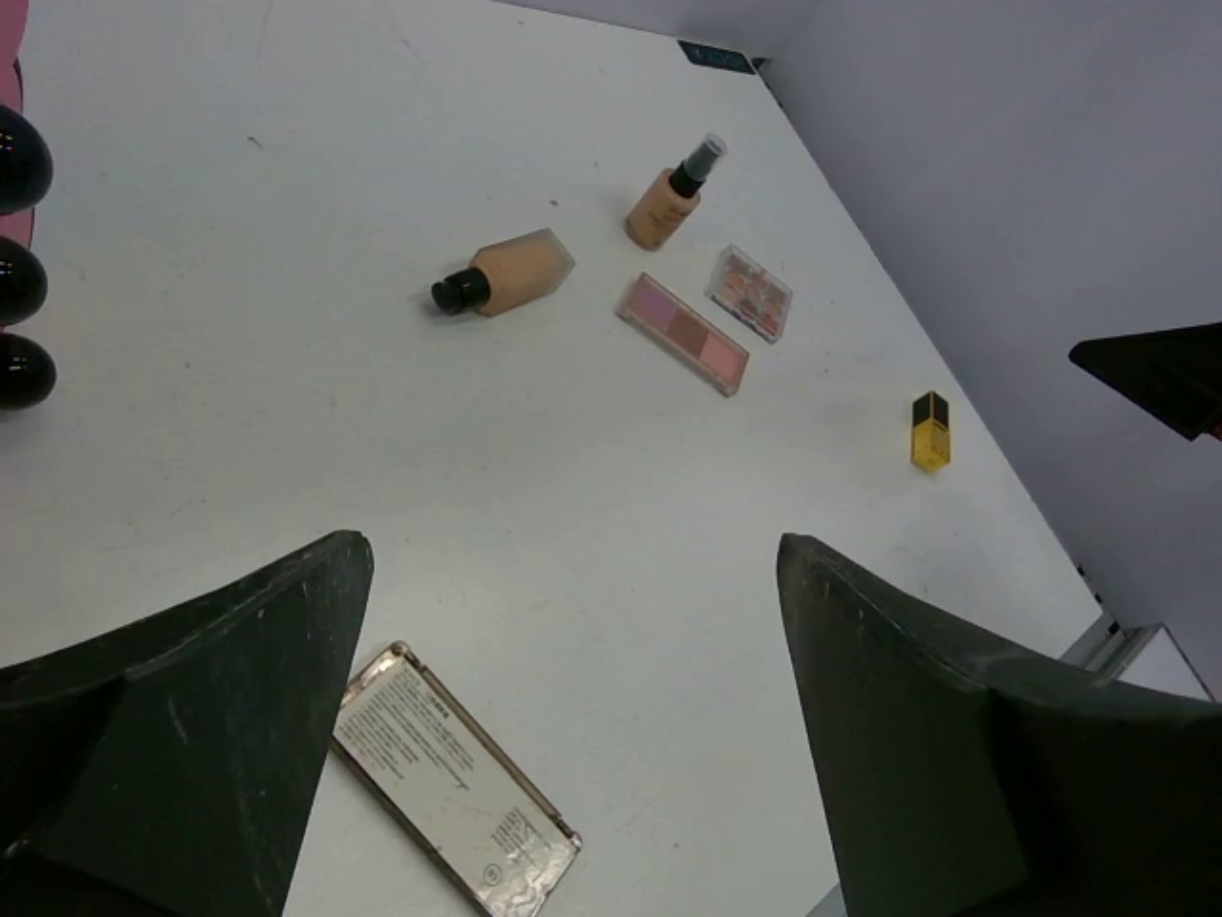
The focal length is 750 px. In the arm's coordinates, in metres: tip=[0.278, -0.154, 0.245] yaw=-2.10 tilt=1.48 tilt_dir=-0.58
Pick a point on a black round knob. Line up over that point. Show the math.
Black round knob: at (35, 386)
Going straight down, the gripper lands at: (316, 763)
Gap right in the image ≈ -0.143 m
Gap up in the image ≈ 0.118 m
Image right, in the arm's axes = (cos(yaw), sin(yaw)) = (cos(-2.10), sin(-2.10)) = (-0.505, -0.863)
Image up, in the arm's axes = (-sin(yaw), cos(yaw)) = (0.863, -0.505)
Move = gap right · image right + gap up · image up = -0.143 · (-0.505, -0.863) + 0.118 · (0.863, -0.505) = (0.174, 0.064) m
New position = tip + move = (0.278, -0.154) + (0.174, 0.064) = (0.452, -0.090) m
Distance to move = √(0.174² + 0.064²) = 0.185 m
Lined up before the move (within 0.02 m)? 0.185 ≥ 0.02, so no
